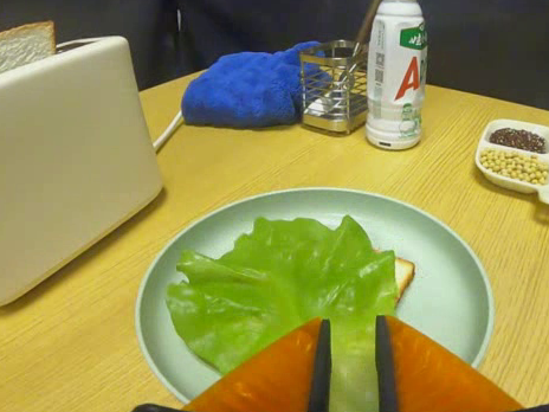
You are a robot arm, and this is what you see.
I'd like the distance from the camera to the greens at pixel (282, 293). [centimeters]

About 19.5 centimeters.

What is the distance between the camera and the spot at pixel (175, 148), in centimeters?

About 45.3 centimeters.

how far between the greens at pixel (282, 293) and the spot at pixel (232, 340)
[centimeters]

Looks like 3.8 centimeters.

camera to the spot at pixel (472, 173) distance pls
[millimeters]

Roughly 357 millimeters from the viewpoint.

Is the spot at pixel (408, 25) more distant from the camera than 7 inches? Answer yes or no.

yes

